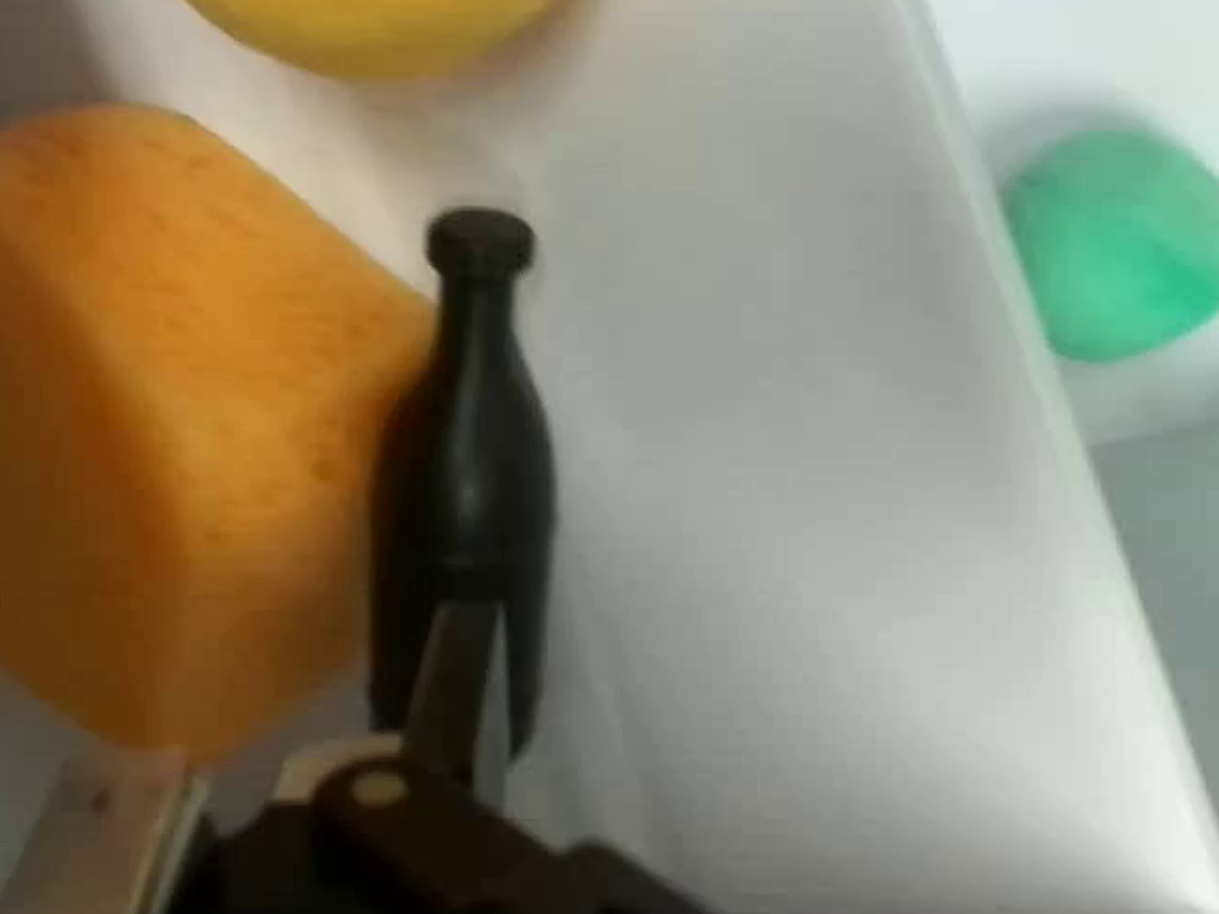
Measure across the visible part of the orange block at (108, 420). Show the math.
Real size ≈ 11.6 cm
Edge pixels: (45, 701), (176, 117)
Apparent size = √((176 − 45)² + (701 − 117)²) = 599 px
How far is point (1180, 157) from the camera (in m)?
0.381
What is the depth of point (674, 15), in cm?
20.5
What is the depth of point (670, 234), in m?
0.220
